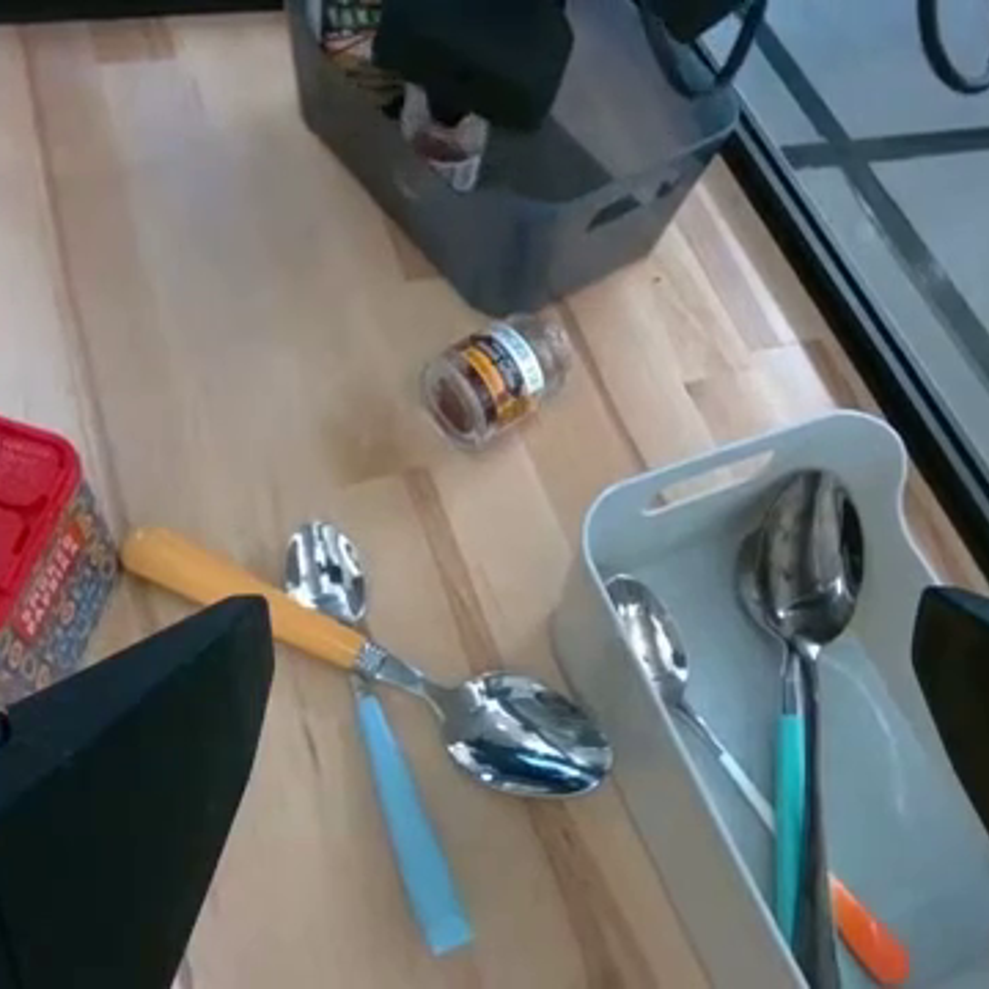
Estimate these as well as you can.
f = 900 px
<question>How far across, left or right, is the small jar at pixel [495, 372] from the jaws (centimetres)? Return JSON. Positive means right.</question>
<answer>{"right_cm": -2.6}</answer>
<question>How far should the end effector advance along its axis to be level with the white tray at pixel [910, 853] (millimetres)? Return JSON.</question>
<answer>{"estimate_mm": 170}</answer>
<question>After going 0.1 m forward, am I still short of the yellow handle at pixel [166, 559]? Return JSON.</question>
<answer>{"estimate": true}</answer>
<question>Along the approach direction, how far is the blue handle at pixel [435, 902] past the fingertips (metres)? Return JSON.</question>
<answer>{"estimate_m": 0.124}</answer>
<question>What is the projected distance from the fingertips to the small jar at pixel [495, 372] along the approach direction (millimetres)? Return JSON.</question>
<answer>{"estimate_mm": 255}</answer>
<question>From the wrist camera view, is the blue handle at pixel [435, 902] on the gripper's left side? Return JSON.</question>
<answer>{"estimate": true}</answer>
